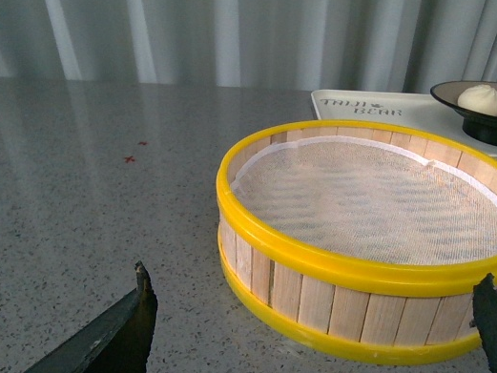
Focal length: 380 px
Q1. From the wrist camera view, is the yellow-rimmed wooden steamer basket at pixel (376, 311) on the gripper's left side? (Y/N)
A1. N

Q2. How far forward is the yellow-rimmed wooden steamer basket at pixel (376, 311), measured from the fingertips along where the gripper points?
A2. 0.063 m

